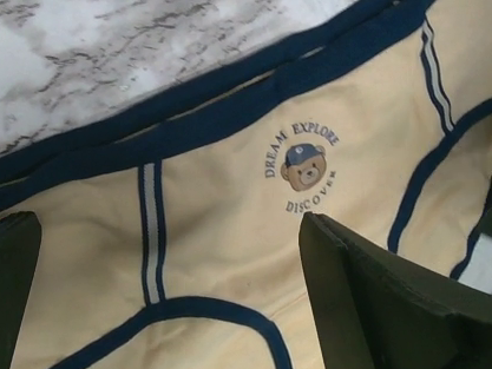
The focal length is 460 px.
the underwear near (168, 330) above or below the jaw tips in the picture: Below.
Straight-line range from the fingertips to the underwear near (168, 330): 6.8 cm.
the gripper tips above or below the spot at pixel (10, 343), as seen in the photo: Above.
